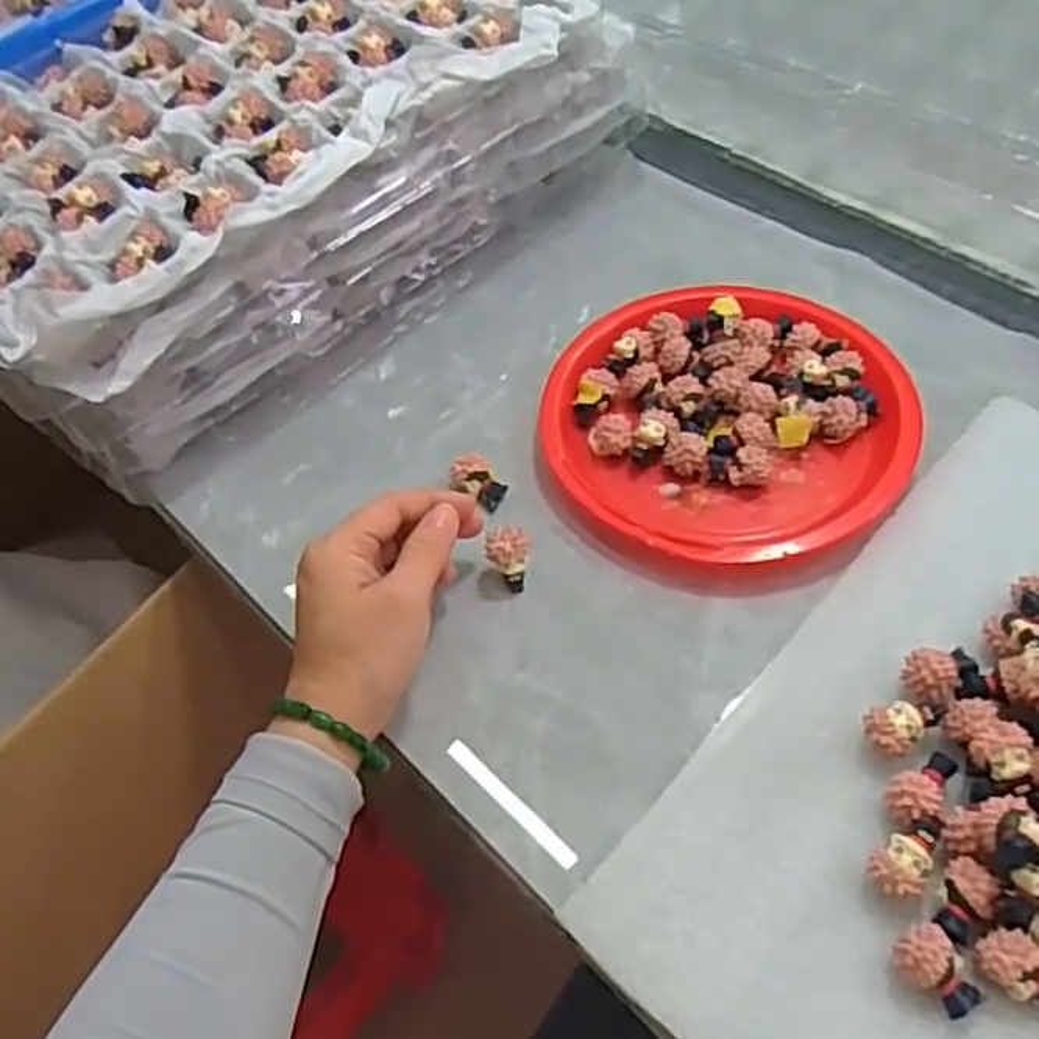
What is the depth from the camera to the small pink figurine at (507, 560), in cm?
44.1
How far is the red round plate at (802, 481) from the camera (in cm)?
49.1
